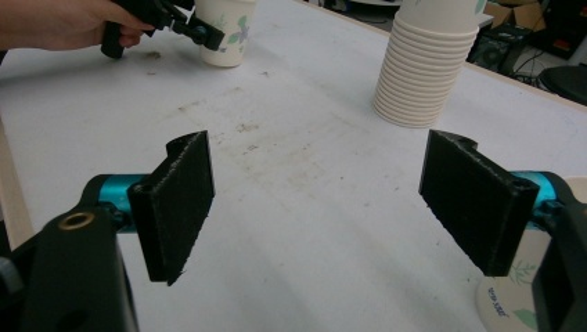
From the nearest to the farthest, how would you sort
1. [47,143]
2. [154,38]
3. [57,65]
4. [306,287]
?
1. [306,287]
2. [47,143]
3. [57,65]
4. [154,38]

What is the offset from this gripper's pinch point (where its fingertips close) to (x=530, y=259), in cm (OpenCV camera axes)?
(9.4, 3.4, 1.7)

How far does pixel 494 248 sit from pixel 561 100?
413mm

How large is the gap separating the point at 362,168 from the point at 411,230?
0.067 m

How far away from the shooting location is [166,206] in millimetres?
74

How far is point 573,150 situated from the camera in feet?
0.956

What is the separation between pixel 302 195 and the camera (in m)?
0.231

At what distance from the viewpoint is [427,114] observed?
29.4cm

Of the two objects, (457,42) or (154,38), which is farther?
(154,38)

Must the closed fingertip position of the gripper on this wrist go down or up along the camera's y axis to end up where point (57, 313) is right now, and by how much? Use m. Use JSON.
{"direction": "down", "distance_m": 0.016}

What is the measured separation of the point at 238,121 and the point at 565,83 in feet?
3.469

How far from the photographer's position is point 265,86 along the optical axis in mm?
352

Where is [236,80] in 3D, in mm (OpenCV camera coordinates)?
(-68, -100, 357)

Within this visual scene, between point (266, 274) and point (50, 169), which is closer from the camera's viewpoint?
point (266, 274)

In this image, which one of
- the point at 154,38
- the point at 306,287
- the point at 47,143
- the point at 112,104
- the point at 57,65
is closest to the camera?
the point at 306,287

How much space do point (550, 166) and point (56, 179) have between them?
41.9cm

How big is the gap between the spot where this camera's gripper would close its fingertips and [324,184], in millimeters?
129

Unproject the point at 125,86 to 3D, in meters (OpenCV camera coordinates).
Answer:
(-0.188, -0.089, 0.335)

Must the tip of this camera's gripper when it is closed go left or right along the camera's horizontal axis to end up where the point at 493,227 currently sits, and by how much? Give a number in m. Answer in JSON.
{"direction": "right", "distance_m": 0.042}

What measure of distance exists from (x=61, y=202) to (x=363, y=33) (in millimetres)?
467

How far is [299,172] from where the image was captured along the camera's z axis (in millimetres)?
249

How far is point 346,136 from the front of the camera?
288mm

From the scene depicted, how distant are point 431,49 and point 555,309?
0.769 feet

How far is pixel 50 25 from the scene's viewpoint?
0.962 feet

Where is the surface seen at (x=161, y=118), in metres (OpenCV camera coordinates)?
(-0.130, -0.046, 0.295)

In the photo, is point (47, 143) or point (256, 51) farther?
point (256, 51)

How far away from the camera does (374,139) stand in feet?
0.945
